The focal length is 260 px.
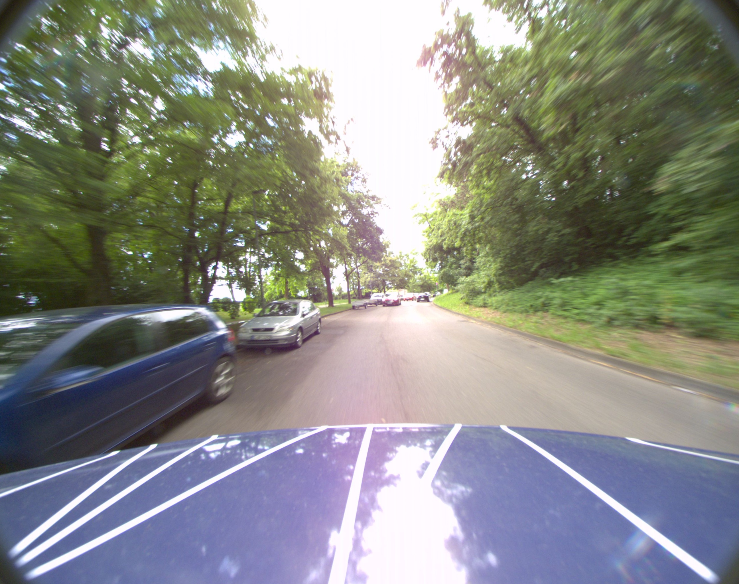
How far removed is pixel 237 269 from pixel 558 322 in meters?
16.4

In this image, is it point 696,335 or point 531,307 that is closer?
point 696,335

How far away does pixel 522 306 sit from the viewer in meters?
10.5

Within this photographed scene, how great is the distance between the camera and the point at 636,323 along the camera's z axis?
587 cm

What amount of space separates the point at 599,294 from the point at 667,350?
3.21 meters

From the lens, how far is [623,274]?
8.35 m

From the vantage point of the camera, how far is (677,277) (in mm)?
6639

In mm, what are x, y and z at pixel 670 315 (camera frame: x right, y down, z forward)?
(5692, 390, 4933)

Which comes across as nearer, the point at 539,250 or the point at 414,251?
the point at 539,250

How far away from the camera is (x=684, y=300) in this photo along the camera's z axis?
194 inches

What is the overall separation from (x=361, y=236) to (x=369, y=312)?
12.0 metres

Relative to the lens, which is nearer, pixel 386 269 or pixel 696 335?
pixel 696 335

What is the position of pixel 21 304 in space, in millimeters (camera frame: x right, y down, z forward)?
(-16421, 471, 12181)

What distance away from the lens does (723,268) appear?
519 centimetres

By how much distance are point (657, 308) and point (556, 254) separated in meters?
5.92

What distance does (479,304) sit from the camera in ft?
50.8

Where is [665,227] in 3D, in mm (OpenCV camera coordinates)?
(8361, -1921, 7377)

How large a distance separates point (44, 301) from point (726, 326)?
22.3m

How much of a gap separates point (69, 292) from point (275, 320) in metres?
13.3

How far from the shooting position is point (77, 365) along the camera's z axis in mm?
2905

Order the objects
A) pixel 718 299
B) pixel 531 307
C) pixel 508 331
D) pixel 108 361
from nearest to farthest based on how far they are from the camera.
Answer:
pixel 108 361 < pixel 718 299 < pixel 508 331 < pixel 531 307

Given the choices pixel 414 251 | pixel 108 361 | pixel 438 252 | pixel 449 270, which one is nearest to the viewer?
pixel 108 361

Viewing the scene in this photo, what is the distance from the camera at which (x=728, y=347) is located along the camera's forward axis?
4358mm
